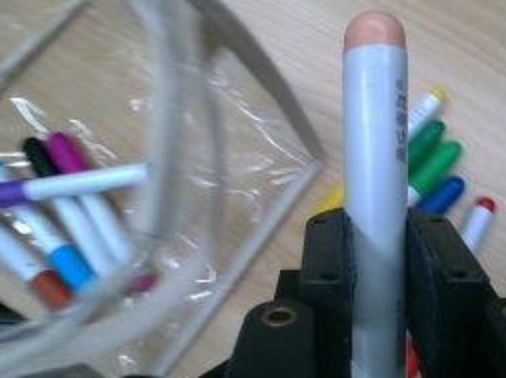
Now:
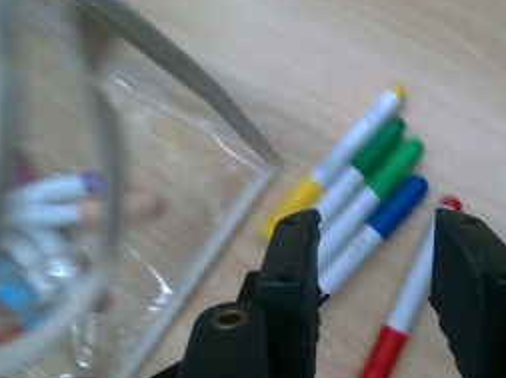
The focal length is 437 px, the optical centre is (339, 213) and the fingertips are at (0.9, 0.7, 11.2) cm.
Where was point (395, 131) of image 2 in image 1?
[435, 132]
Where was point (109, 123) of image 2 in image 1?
[217, 124]
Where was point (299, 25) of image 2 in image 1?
[345, 26]
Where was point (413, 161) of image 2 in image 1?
[451, 162]
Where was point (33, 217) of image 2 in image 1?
[89, 198]
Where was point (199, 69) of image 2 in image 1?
[279, 73]
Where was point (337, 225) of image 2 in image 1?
[379, 220]
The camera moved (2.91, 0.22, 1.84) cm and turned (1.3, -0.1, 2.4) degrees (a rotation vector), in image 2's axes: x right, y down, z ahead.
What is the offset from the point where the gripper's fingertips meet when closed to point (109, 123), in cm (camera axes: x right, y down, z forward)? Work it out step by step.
Same point in image 1: (217, 124)
Lens distortion: small
Corrected for the turn = (217, 124) rotated by (-1.3, 0.1, -2.4) degrees = (215, 139)
Parallax in x = 215 - 109 = 106 px
Pixels from centre = 215 - 339 = -124 px
Depth = (focal length * move right - pixels from centre * move ahead) / parallax = (437 * 2.91 - (-124) * 1.84) / 106 = (1271.67 - (-228.16)) / 106 = 1499.83 / 106 = 14.1 cm
Right of the camera = (x - centre x) * depth / focal length = (109 - 339) * 14.1 / 437 = -7.4 cm
Down from the camera = (y - centre y) * depth / focal length = (123 - 213) * 14.1 / 437 = -2.9 cm
Offset = (right, down, depth) - fingertips = (-7.4, -2.9, 14.1) - (0.9, 0.7, 11.2) = (-8.3, -3.6, 2.9) cm
Between the fingers? no
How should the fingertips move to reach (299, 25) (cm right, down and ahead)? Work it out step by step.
Same point in image 1: (345, 26)
Lens distortion: small
Corrected for the turn = (345, 26) rotated by (-1.3, 0.1, -2.4) degrees = (338, 38)
Parallax in x = 338 - 299 = 39 px
Pixels from centre = 338 - 339 = -1 px
Depth = (focal length * move right - pixels from centre * move ahead) / parallax = (437 * 2.91 - (-1) * 1.84) / 39 = (1271.67 - (-1.84)) / 39 = 1273.51 / 39 = 32.7 cm
Right of the camera: about -3.0 cm
Down from the camera: about -14.2 cm
Offset = (right, down, depth) - fingertips = (-3.0, -14.2, 32.7) - (0.9, 0.7, 11.2) = (-3.9, -14.9, 21.5) cm
Between the fingers? no
